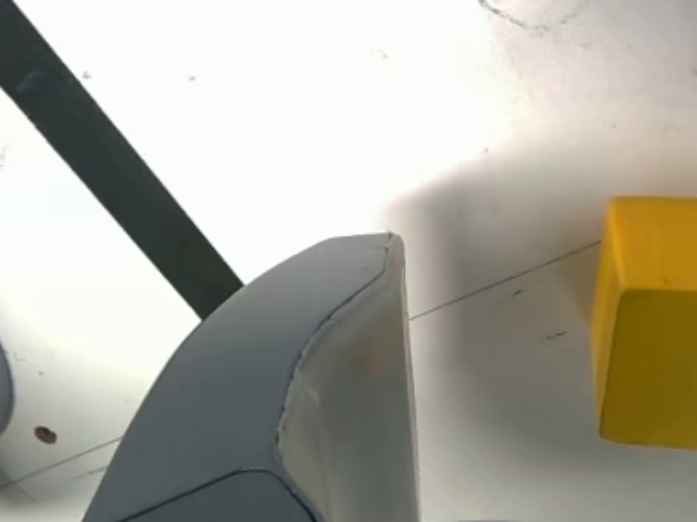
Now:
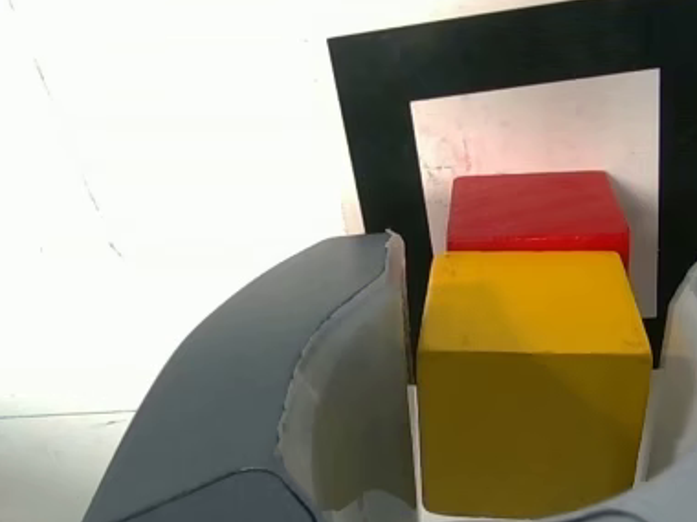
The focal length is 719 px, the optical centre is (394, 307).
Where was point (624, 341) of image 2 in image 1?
moved
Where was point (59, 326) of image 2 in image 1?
[427, 169]
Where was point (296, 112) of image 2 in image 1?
out of view
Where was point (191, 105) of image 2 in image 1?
out of view
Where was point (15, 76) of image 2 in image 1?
out of view
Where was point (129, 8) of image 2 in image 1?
out of view
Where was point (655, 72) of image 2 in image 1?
out of view
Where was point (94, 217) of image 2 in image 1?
out of view
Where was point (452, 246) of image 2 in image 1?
moved
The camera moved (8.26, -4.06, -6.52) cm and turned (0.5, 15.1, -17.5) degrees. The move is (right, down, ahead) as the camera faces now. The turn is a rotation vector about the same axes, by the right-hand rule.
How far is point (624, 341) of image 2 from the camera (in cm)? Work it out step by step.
Match in image 1: it moved, so can't triangulate
Depth ~ 12.1 cm
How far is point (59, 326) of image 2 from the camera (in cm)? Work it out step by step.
Match in image 1: (427, 169)
Lens distortion: small
Without the rotation = (427, 169) rotated by (-0.5, -15.1, 17.5) degrees = (278, 161)
Disparity in x = 278 - 59 = 219 px
Pixels from centre = 278 - 394 = -116 px
Depth = (focal length * move right - pixels from centre * move ahead) / disparity = (719 * 8.26 - (-116) * (-6.52)) / 219 = (5938.94 - 756.32) / 219 = 5182.62 / 219 = 23.7 cm
